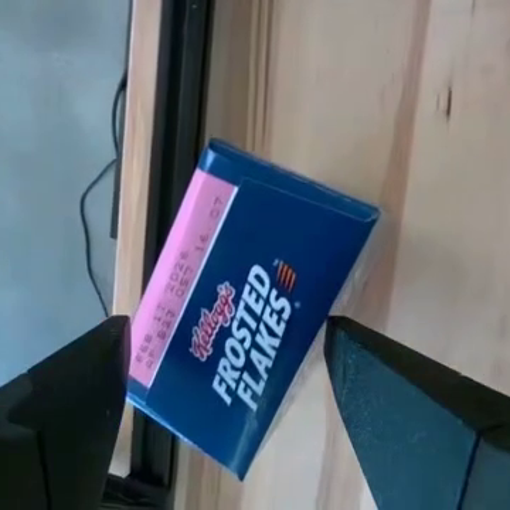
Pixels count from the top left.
In the end effector frame, the vertical misalignment between the approach axis and the blue cereal box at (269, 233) is 2.4 centimeters up.
Only counting the approach direction, the blue cereal box is forward of the fingertip plane by 0.7 centimeters.
The left/right displacement of the blue cereal box relative to the tool tip is 0.8 centimeters to the right.
